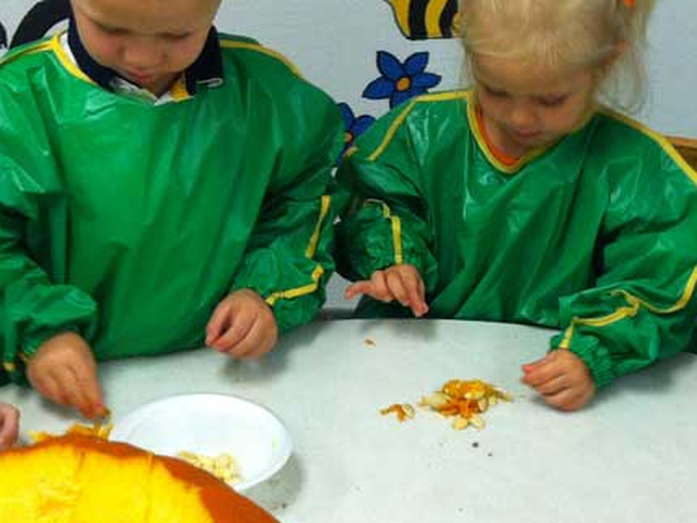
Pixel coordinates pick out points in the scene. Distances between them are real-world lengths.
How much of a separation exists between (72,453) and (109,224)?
0.68 metres

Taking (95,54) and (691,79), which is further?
(691,79)

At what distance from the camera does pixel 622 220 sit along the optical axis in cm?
168

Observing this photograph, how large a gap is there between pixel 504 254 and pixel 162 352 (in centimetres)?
41

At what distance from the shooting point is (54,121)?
1.59 meters

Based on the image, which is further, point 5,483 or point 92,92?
point 92,92

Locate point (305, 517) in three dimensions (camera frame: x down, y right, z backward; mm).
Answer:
(222, -37, -1308)

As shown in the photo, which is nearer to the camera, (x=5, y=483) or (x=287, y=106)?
(x=5, y=483)

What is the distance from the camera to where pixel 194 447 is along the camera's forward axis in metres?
1.39

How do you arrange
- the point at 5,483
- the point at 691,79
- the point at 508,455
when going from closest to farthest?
the point at 5,483, the point at 508,455, the point at 691,79

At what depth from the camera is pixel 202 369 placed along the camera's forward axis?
61.0 inches

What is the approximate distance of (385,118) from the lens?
1805 mm

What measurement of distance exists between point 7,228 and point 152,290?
0.16 meters

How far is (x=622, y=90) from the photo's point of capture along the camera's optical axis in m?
1.72

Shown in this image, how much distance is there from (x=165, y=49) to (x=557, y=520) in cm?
62

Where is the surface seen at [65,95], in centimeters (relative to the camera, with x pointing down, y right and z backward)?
(-17, -28, -158)

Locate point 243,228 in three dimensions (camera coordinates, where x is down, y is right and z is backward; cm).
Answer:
(-4, -11, -166)

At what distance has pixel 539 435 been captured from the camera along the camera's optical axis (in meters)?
1.41

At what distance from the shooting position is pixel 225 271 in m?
1.65

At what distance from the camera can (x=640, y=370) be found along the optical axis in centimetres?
152

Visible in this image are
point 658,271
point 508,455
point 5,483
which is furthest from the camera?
point 658,271

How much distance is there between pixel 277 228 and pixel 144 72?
247 millimetres

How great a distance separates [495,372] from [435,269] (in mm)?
269
